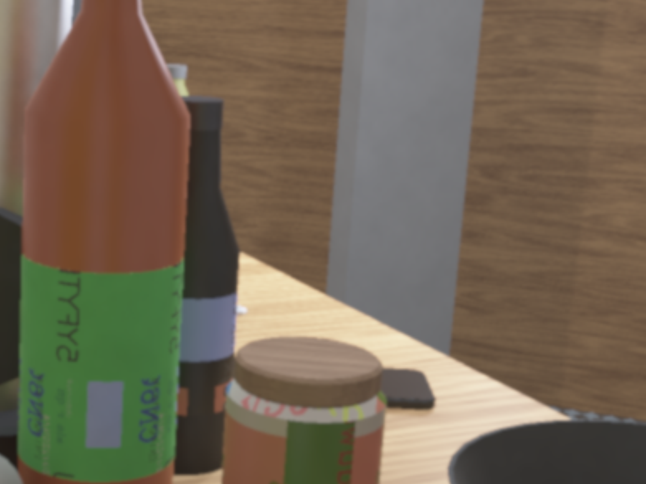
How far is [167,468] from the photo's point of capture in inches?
28.64

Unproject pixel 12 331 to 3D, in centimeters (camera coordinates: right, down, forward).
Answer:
(-18.4, 5.3, 77.0)

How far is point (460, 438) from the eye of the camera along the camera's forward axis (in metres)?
0.923

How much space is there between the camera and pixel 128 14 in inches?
26.57

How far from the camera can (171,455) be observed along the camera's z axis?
0.730 metres

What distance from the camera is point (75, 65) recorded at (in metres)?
0.666

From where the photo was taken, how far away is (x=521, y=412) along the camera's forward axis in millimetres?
988

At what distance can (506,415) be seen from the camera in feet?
3.209

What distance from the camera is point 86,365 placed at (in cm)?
68.2

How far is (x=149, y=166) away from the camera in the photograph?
669 millimetres
